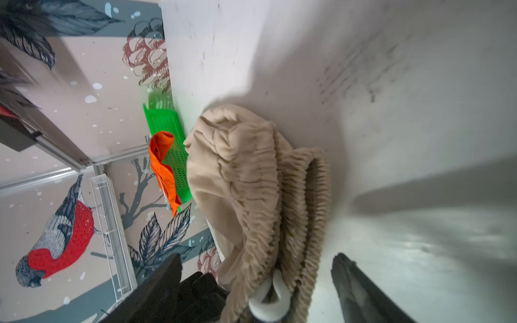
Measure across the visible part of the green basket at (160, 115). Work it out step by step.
Real span ≈ 39.2 cm
Opposite edges: (155, 98), (190, 199)
Span in the image = sqrt((190 - 155)^2 + (199 - 98)^2) = 107 px
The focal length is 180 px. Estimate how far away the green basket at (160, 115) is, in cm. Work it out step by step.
Depth = focal length * real span / span in the image = 180 * 39.2 / 107 = 65.9 cm
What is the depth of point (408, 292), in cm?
9.7
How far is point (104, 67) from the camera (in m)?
0.515
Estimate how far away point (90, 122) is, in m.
0.654
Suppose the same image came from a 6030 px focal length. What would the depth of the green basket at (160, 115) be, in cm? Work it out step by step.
Depth = focal length * real span / span in the image = 6030 * 39.2 / 107 = 2209.1 cm
